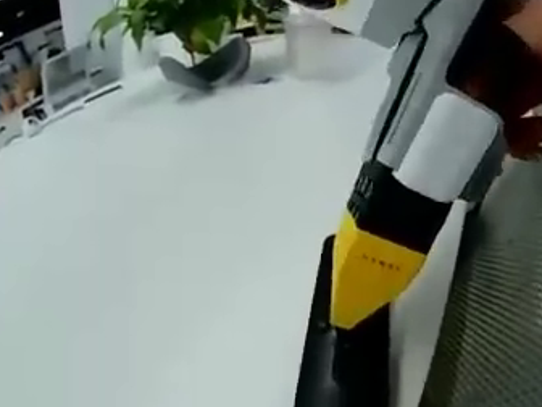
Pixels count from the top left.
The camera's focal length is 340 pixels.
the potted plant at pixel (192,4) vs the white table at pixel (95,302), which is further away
The potted plant
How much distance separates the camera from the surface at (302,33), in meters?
0.548 m
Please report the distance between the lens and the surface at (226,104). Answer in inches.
20.1 in
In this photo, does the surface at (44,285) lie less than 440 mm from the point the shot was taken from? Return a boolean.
True
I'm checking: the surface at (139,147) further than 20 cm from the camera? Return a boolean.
True
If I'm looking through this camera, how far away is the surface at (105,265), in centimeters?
23.1 cm
